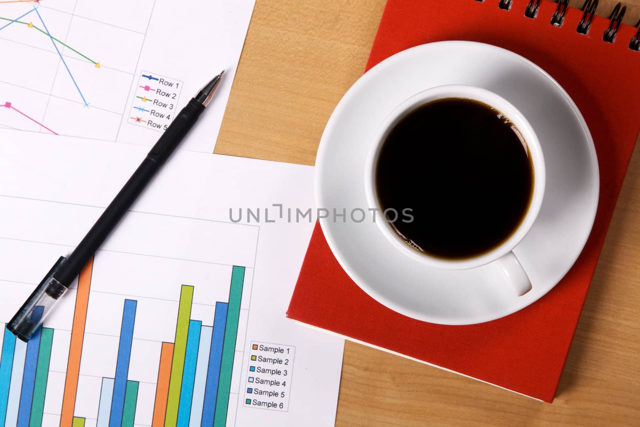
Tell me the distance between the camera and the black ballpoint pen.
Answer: 303 millimetres from the camera.
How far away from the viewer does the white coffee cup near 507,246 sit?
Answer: It's about 243 millimetres away.
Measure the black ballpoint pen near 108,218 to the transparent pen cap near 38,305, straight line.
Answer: Around 58 millimetres, point to point.
